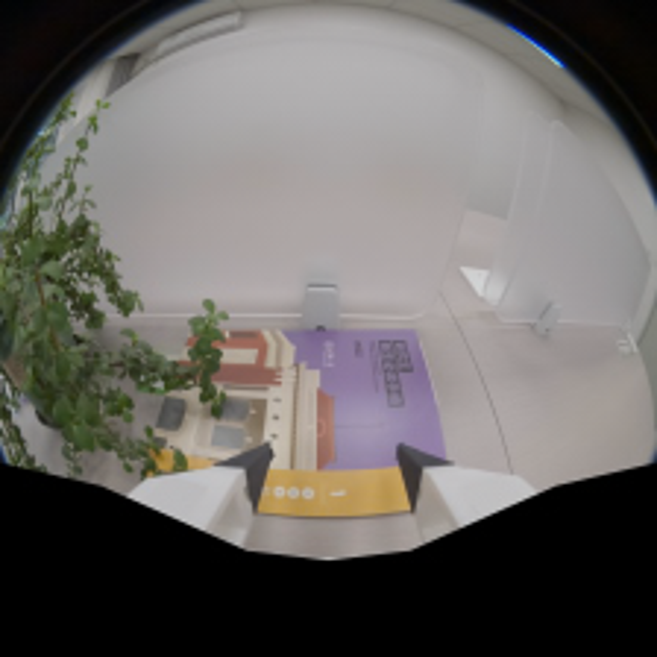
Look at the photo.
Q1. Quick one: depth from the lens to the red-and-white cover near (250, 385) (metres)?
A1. Somewhere near 0.224 metres.

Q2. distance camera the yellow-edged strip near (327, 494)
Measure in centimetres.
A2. It's roughly 16.0 centimetres from the lens.

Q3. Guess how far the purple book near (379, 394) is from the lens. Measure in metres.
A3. Maybe 0.221 metres.

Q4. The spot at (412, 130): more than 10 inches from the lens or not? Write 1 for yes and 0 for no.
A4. 0

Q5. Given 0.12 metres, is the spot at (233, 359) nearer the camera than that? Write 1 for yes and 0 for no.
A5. 0

